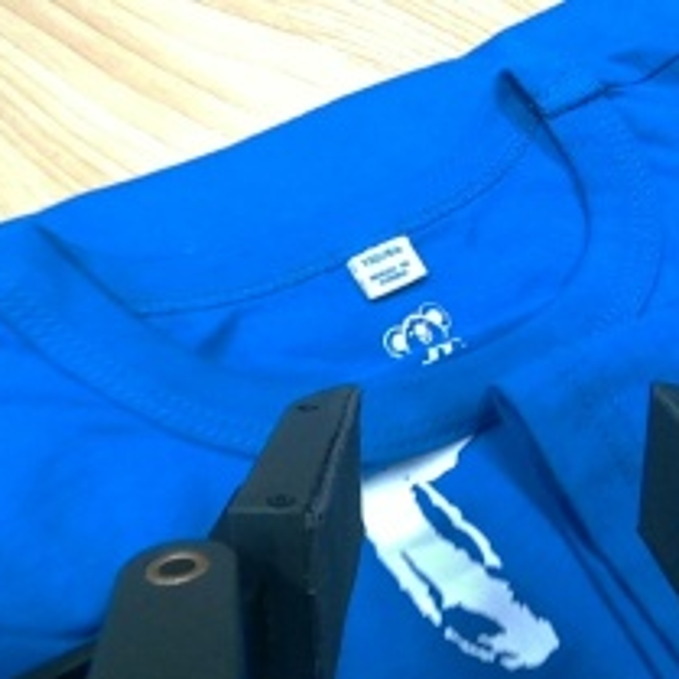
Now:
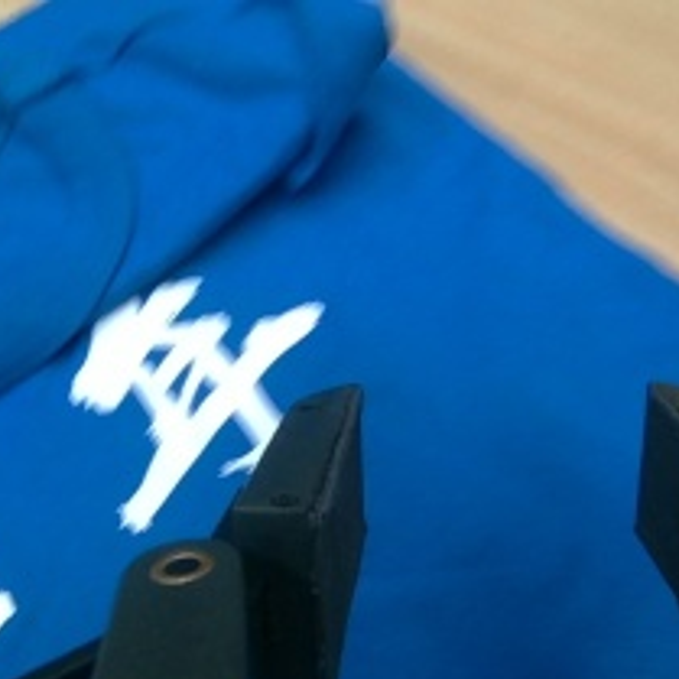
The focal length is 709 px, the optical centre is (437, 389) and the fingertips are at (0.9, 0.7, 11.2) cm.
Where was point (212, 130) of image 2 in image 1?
out of view
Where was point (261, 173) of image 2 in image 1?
out of view
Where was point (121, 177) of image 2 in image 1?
[653, 199]
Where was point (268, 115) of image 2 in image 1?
out of view
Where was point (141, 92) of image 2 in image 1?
out of view
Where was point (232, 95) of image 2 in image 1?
out of view
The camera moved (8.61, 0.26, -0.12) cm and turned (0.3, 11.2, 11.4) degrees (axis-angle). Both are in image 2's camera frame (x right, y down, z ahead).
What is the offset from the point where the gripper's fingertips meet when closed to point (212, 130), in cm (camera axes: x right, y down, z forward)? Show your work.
In image 1: out of view, so can't triangulate
Depth ≈ 17.7 cm
Right of the camera = (x - centre x) * depth / focal length = (212 - 437) * 17.7 / 709 = -5.6 cm
Down from the camera = (y - centre y) * depth / focal length = (130 - 389) * 17.7 / 709 = -6.5 cm
From the fingertips = (right, down, depth) - fingertips = (-5.6, -6.5, 17.7) - (0.9, 0.7, 11.2) = (-6.5, -7.2, 6.5) cm
Would the fingertips close on that exact spot? no
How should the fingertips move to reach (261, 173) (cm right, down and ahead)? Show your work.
In image 1: out of view, so can't triangulate
Depth ≈ 17.5 cm
Right of the camera = (x - centre x) * depth / focal length = (261 - 437) * 17.5 / 709 = -4.3 cm
Down from the camera = (y - centre y) * depth / focal length = (173 - 389) * 17.5 / 709 = -5.3 cm
From the fingertips = (right, down, depth) - fingertips = (-4.3, -5.3, 17.5) - (0.9, 0.7, 11.2) = (-5.2, -6.0, 6.3) cm
Would the fingertips close on that exact spot? no
